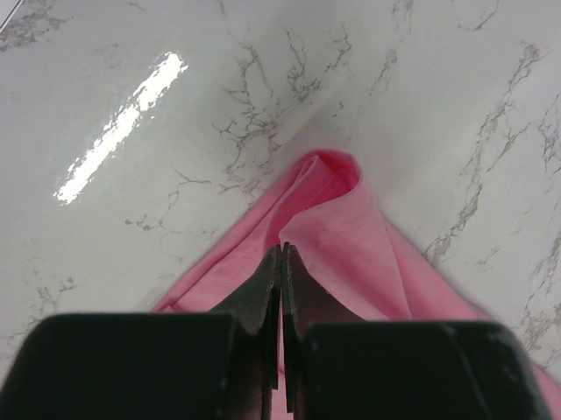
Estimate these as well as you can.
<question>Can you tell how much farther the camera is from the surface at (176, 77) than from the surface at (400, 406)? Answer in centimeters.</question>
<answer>13.4 cm.</answer>
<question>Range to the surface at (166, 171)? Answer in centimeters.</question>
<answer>18.2 cm.</answer>
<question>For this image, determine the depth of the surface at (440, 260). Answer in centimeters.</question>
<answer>24.6 cm.</answer>
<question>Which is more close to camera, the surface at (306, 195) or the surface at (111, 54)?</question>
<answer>The surface at (111, 54).</answer>
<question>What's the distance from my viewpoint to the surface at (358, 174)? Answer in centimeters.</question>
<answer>19.8 cm.</answer>
